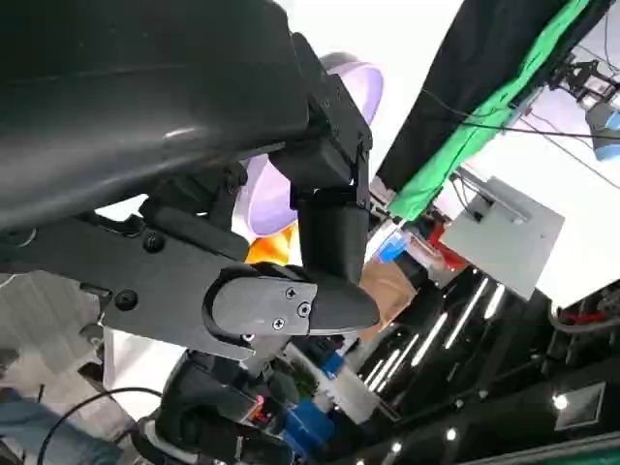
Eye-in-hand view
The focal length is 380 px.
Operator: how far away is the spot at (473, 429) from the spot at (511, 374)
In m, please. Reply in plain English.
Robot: Measured in 3D, the distance from the spot at (511, 374) to the spot at (473, 429) is 0.78m.
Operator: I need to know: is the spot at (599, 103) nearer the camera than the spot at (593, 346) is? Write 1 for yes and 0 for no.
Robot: 1
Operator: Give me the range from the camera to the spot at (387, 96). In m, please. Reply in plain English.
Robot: The camera sees the spot at (387, 96) at a depth of 0.53m.
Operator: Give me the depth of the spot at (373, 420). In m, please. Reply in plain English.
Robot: Looking through the camera, the spot at (373, 420) is about 6.22m away.
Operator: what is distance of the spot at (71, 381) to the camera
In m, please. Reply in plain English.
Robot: The depth of the spot at (71, 381) is 1.98m.
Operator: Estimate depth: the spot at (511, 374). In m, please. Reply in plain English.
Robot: The spot at (511, 374) has a depth from the camera of 4.32m.
